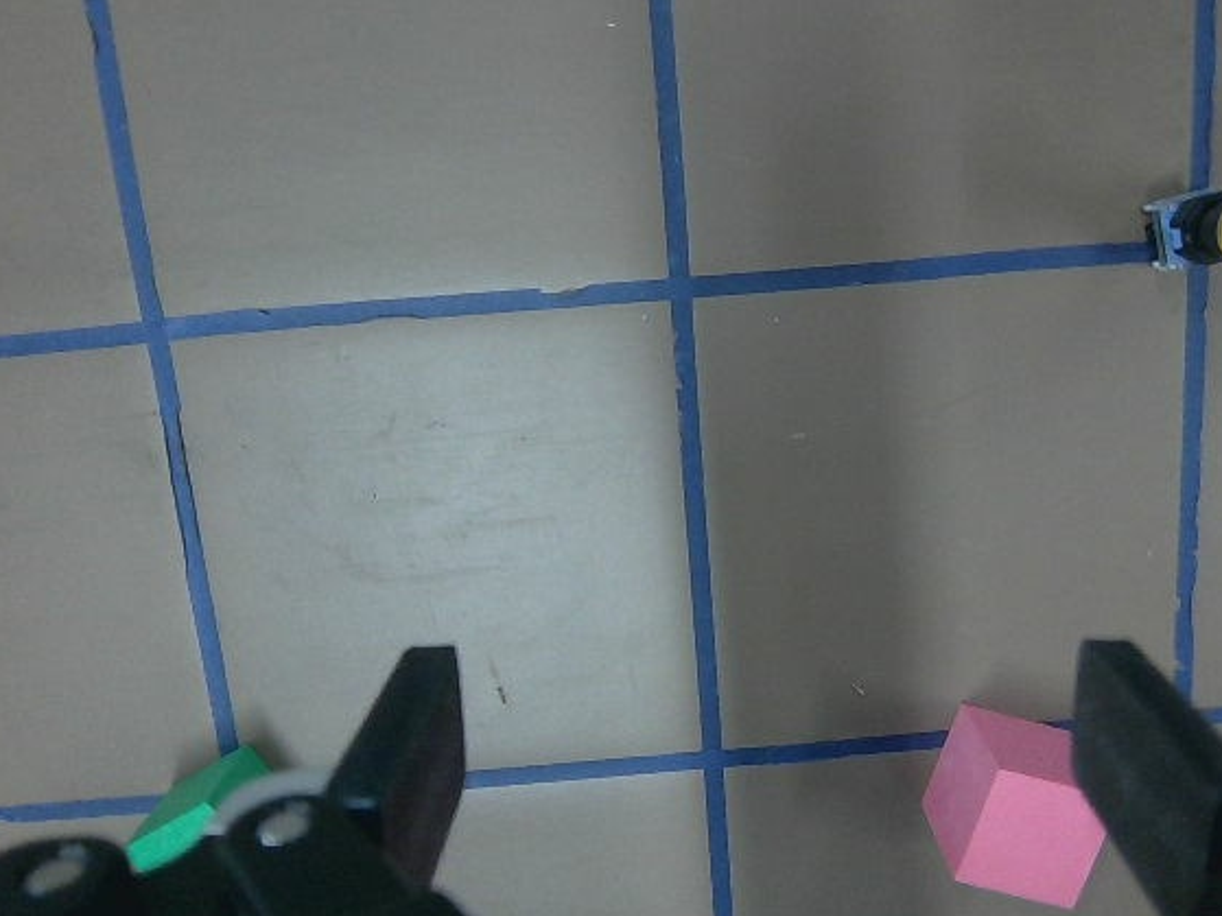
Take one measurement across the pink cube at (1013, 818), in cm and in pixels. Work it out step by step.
True size ≈ 8.1 cm
Edge pixels: (994, 889), (1039, 724)
Size in the image = √((1039 - 994)² + (889 - 724)²) = 171 px
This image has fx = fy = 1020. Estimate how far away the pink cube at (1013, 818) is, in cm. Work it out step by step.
Depth = focal length · true size / size in the image = 1020 · 8.1 / 171 = 48.3 cm
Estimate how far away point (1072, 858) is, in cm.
46.8
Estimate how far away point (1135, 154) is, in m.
0.463
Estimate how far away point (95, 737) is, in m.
0.505
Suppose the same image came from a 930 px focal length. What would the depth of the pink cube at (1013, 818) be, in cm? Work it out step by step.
Depth = focal length · true size / size in the image = 930 · 8.1 / 171 = 44.1 cm
